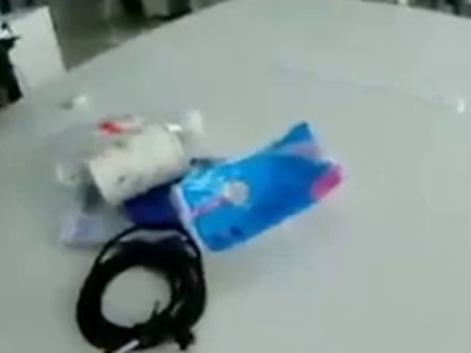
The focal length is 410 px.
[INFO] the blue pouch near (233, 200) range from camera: 33 centimeters.
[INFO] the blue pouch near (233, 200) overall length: 13 centimeters.
